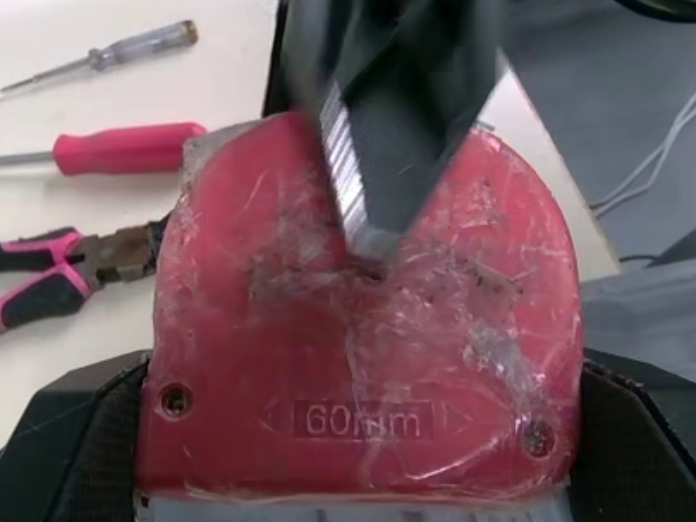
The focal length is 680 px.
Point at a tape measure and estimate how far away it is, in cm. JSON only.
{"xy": [306, 337], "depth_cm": 8.7}
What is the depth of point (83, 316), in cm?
30.3
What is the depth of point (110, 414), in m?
0.082
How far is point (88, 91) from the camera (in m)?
0.408
